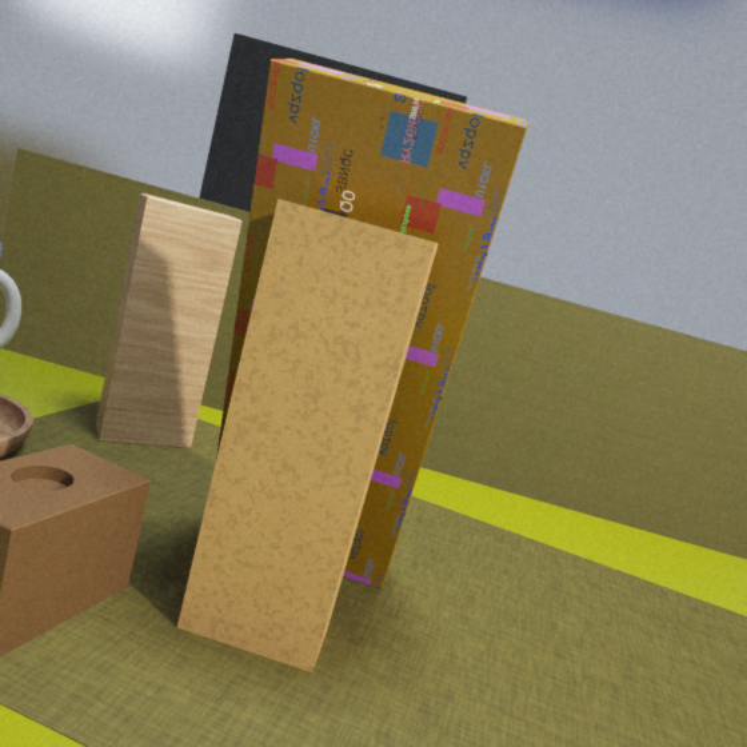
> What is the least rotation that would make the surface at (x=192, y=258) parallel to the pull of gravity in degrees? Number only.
0
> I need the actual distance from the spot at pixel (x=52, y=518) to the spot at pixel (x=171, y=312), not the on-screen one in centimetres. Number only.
21.6
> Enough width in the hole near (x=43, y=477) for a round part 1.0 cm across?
yes
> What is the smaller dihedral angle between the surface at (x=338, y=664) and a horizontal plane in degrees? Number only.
0
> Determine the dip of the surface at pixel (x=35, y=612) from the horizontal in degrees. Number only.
90
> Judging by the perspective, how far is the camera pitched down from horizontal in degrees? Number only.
11
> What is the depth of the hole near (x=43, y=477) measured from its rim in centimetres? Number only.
0.6
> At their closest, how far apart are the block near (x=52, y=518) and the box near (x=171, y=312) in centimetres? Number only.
13.6
